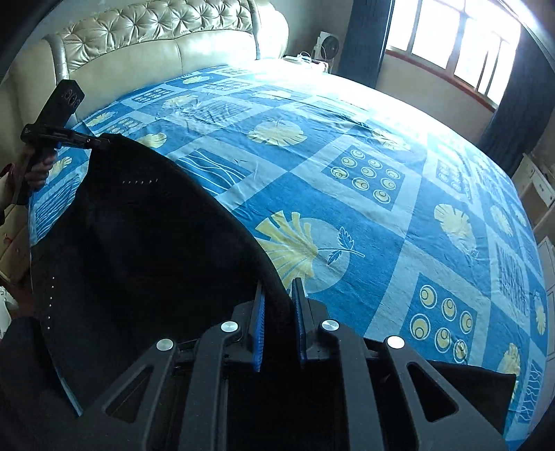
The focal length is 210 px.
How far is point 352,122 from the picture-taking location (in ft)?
1.725

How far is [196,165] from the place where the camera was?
13.36 inches

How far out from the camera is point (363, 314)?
0.687ft

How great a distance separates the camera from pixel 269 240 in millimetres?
256

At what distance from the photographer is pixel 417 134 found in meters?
0.587

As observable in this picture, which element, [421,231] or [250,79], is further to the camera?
[250,79]

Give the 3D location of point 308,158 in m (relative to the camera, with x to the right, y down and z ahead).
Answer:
(0.053, -0.138, 0.379)

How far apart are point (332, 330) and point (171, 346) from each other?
0.060 meters

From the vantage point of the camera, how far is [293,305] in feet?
0.332

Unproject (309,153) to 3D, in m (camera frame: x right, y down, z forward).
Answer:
(0.056, -0.154, 0.392)

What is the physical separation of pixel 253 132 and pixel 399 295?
1.363 feet

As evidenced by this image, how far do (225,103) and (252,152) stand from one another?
31.5 centimetres

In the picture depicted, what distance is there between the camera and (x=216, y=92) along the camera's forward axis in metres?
0.618

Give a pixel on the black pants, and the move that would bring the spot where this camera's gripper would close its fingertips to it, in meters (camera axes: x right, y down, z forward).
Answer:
(139, 236), offset (-0.165, -0.032, 0.078)

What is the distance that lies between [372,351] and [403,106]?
1.207 meters

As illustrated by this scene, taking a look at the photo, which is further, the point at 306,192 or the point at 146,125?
the point at 146,125

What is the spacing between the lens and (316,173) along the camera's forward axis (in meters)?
0.354

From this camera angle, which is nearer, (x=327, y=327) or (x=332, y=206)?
(x=327, y=327)
